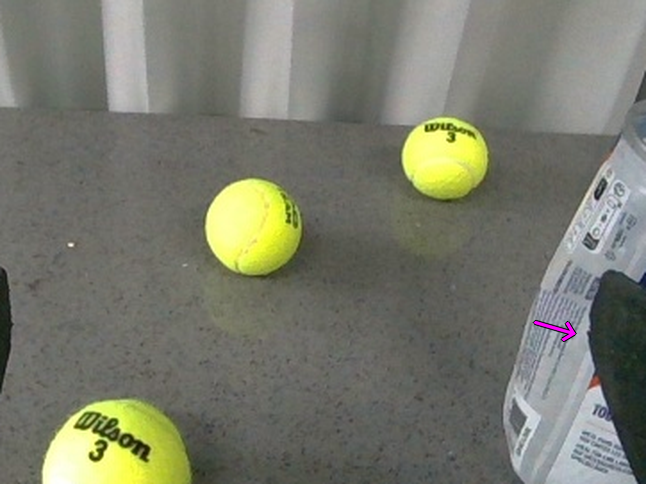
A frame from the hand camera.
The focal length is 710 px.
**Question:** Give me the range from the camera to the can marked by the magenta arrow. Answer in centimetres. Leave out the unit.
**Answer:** 32.5

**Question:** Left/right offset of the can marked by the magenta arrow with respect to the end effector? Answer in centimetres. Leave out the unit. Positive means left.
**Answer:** -15.0

